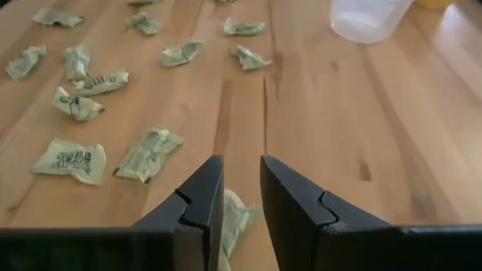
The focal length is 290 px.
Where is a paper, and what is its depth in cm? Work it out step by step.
Position in the image: (75, 159)
Endpoints: (42, 154), (105, 166)
Size in the image = √((105 − 42)² + (166 − 154)²) = 64 px
Actual size ≈ 5.4 cm
Distance from the camera = focal length × actual size ÷ size in the image = 290 × 5.4 ÷ 64 = 24.5 cm
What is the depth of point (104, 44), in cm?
34.4
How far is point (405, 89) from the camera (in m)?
0.31
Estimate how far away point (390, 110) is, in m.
0.29
